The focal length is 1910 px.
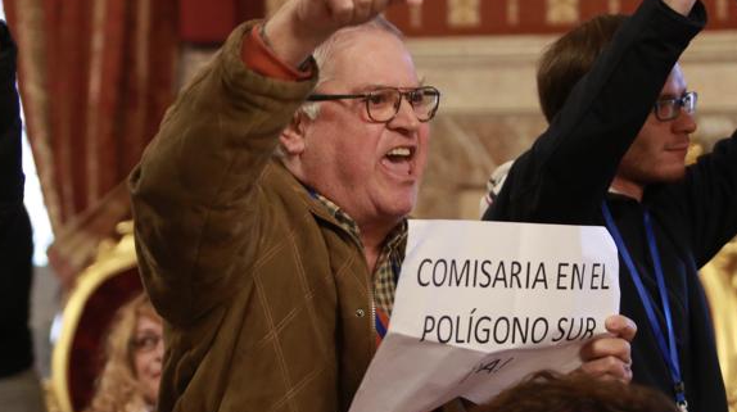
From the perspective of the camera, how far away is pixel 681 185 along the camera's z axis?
3189mm

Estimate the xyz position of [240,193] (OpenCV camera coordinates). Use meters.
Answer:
(-0.15, -0.01, 2.22)

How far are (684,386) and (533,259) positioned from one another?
1.97ft

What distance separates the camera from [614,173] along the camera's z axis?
2807 mm

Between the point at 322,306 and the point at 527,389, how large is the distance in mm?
353

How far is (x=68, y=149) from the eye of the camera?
23.7ft

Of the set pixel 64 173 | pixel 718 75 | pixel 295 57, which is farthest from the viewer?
pixel 64 173

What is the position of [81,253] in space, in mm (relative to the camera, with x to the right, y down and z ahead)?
(-1059, 175, 7055)

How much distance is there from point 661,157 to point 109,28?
4.32 meters

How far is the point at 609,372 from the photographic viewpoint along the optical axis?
2.52 m

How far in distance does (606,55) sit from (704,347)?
543 mm

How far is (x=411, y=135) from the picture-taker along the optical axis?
2.62 metres

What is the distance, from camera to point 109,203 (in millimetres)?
7049

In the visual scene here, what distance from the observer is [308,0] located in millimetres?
2082

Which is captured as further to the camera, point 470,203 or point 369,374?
point 470,203

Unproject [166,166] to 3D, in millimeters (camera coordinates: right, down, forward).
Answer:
(-232, -46, 2197)

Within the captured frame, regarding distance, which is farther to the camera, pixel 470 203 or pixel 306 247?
pixel 470 203

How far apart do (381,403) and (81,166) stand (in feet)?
16.3

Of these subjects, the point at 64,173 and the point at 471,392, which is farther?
the point at 64,173

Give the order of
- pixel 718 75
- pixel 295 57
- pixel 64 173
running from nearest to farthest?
pixel 295 57 < pixel 718 75 < pixel 64 173

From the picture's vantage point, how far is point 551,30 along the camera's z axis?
21.4ft

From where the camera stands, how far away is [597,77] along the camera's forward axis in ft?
8.90

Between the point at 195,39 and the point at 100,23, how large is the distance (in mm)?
381
